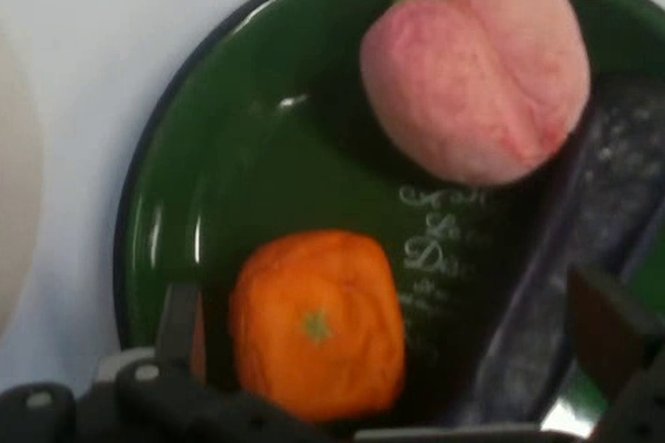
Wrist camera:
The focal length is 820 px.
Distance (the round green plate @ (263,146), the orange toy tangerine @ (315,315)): 8.0 cm.
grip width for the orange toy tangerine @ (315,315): 5.0 cm.
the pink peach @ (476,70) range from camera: 25.1 cm.
